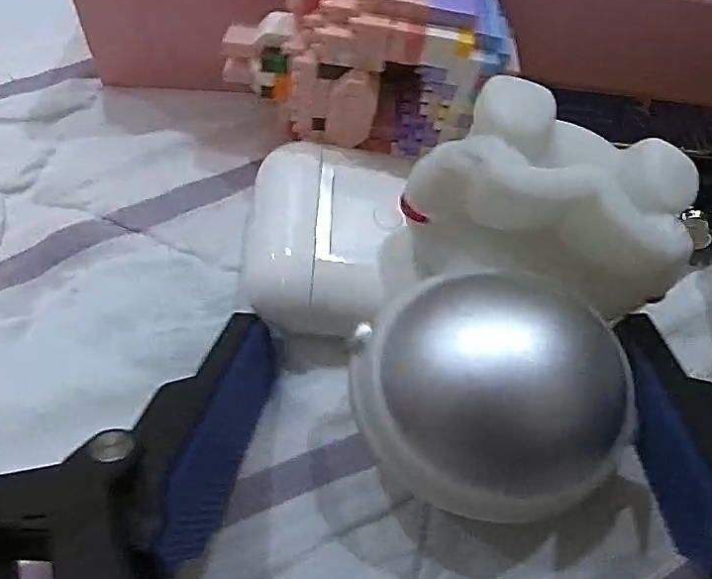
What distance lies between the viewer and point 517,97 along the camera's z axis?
93 mm

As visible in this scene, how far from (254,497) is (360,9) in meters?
0.09

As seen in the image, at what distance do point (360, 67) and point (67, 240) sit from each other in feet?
0.26

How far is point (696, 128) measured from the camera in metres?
0.14

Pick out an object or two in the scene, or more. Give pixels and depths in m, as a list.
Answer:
- white figurine (550, 197): 0.091 m
- silver-domed white ball (495, 405): 0.089 m
- white earbud case (317, 242): 0.113 m
- tray (550, 29): 0.129 m
- pink brick toy (376, 54): 0.108 m

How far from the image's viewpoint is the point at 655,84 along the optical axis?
0.467 ft

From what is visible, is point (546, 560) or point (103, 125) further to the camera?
point (103, 125)

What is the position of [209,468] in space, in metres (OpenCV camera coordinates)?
(-0.023, 0.028, 0.090)

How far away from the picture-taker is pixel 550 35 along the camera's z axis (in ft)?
0.43

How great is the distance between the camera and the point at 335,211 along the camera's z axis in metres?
0.12

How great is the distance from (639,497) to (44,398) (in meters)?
0.12

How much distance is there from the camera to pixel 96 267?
129 millimetres

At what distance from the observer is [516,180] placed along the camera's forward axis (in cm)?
9.1

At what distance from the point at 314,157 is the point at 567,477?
0.254 feet

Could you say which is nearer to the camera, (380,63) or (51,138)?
(380,63)

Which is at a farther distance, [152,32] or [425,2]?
[152,32]

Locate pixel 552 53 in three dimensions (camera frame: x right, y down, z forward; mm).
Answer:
(48, -57, 136)

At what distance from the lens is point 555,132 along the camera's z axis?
0.10 m
